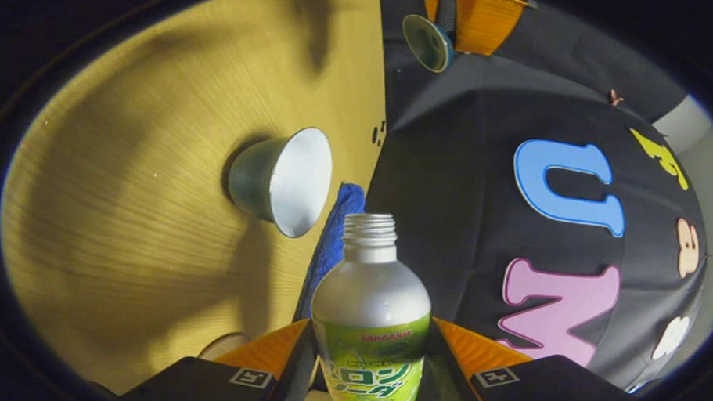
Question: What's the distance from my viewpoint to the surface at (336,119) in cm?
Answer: 29 centimeters.

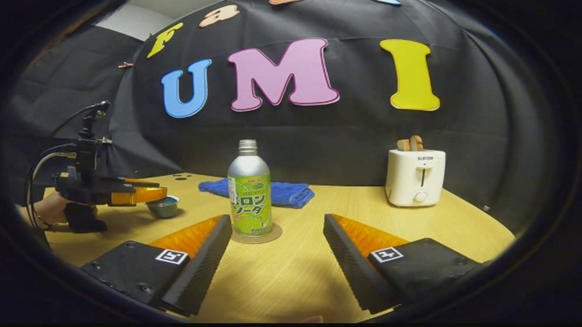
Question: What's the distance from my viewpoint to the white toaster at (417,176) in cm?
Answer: 29 centimeters.

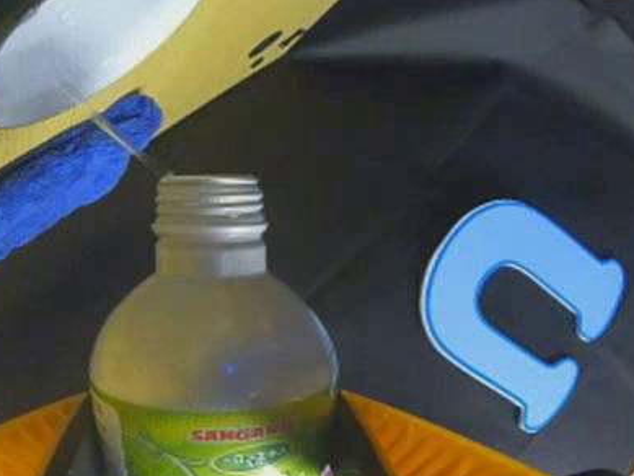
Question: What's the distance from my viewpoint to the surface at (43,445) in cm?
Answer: 10 centimeters.

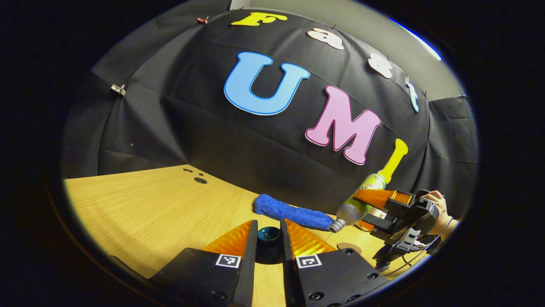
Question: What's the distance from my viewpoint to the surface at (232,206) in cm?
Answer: 41 centimeters.

